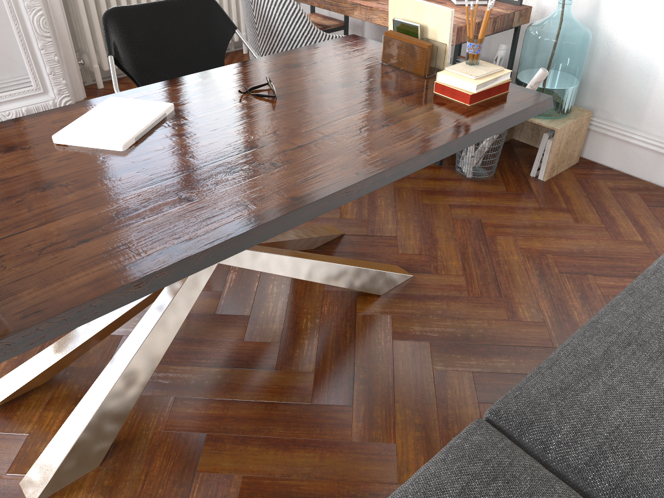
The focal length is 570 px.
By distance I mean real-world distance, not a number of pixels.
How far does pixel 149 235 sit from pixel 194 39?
1.73 m

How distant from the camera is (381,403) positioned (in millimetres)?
1851

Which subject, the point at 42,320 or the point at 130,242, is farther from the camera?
the point at 130,242

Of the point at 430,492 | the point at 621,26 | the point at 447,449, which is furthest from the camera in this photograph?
the point at 621,26

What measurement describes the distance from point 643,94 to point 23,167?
112 inches

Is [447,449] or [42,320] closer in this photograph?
[42,320]

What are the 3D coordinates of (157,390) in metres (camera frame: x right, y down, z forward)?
(-0.57, 0.42, 1.89)

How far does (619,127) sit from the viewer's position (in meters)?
3.07

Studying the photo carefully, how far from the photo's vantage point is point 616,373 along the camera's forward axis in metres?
1.44

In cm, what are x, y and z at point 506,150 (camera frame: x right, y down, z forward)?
(101, -65, 334)

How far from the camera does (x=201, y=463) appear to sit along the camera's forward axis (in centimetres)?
167

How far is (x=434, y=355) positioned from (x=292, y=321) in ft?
1.76

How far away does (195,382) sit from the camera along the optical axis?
1.91 meters

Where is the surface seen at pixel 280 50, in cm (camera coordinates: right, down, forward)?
(-27, -110, 300)

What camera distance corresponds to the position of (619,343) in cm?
154

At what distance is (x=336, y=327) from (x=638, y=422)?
3.52ft

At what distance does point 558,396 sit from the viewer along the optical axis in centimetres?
139

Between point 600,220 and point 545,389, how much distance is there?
1.60 metres

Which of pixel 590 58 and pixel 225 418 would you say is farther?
pixel 590 58

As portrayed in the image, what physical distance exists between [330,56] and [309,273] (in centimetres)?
89

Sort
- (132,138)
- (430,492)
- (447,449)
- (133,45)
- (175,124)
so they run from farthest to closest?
(133,45)
(175,124)
(132,138)
(447,449)
(430,492)

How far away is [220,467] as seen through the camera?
1.66 meters

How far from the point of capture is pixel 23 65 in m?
3.60
